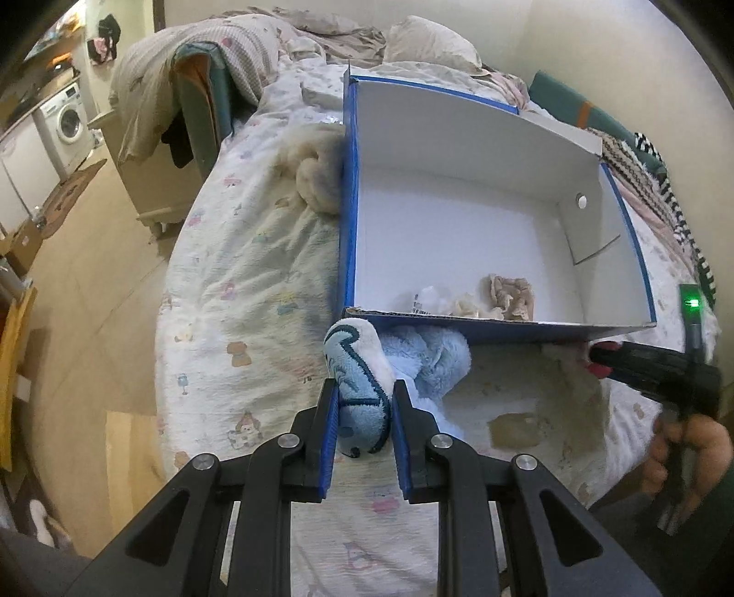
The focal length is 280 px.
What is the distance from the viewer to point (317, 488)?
0.210 feet

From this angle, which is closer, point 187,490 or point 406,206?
point 187,490

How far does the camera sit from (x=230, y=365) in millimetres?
223

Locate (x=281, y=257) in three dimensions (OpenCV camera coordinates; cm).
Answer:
(-8.7, -5.8, 28.7)

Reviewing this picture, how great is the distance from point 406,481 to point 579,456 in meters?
0.283

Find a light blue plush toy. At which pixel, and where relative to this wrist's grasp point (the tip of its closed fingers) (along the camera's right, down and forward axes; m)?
(360, 409), offset (-0.001, 0.003, -0.024)

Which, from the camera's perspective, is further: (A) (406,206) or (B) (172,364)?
(A) (406,206)

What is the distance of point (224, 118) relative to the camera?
0.393m

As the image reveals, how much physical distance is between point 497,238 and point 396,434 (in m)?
0.300

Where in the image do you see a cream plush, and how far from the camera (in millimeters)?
(317, 184), 288 millimeters

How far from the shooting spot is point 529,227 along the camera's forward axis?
1.064ft

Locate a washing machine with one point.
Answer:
(69, 124)

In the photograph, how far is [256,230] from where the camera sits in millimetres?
296

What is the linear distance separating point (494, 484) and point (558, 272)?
1.158ft

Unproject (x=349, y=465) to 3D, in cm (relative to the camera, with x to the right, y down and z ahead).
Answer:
(-1.1, 11.8, 19.6)

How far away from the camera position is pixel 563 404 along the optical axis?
0.786ft

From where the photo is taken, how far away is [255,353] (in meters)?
0.233

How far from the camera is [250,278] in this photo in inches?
10.57

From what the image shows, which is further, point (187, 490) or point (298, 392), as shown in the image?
point (298, 392)

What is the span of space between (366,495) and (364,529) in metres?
0.029
